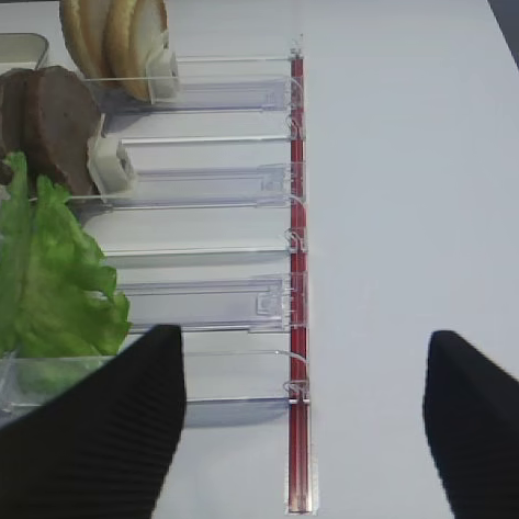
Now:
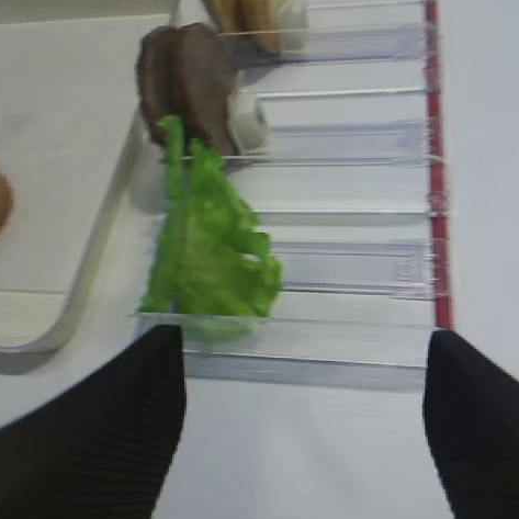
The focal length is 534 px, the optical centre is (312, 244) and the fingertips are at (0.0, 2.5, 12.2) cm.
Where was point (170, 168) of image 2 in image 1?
[8, 202]
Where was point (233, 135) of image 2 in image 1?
[92, 177]
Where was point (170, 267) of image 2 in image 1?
[9, 311]
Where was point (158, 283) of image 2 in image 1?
out of view
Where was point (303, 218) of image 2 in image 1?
[165, 259]
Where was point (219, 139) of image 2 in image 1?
[74, 180]
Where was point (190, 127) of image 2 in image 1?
[41, 167]
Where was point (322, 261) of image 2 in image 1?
[182, 301]
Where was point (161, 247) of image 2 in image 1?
out of view
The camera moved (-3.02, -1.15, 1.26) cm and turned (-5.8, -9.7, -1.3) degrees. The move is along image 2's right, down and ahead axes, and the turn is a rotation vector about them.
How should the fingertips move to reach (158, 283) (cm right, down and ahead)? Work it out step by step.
Same point in image 1: out of view, so can't triangulate
Depth by eye ≈ 27.9 cm
Right of the camera = (x - centre x) × depth / focal length = (158 - 312) × 27.9 / 534 = -8.0 cm
Down from the camera = (y - centre y) × depth / focal length = (283 - 244) × 27.9 / 534 = 2.0 cm
Offset = (right, down, depth) - fingertips = (-8.0, 2.0, 27.9) - (0.0, 2.5, 12.2) = (-8.0, -0.5, 15.7) cm
Between the fingers? no
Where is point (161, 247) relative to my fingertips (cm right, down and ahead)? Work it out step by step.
Same point in image 1: out of view, so can't triangulate
Depth by eye ≈ 28.1 cm
Right of the camera = (x - centre x) × depth / focal length = (161 - 312) × 28.1 / 534 = -7.9 cm
Down from the camera = (y - centre y) × depth / focal length = (247 - 244) × 28.1 / 534 = 0.2 cm
Offset = (right, down, depth) - fingertips = (-7.9, 0.2, 28.1) - (0.0, 2.5, 12.2) = (-7.9, -2.3, 15.9) cm
Between the fingers? no
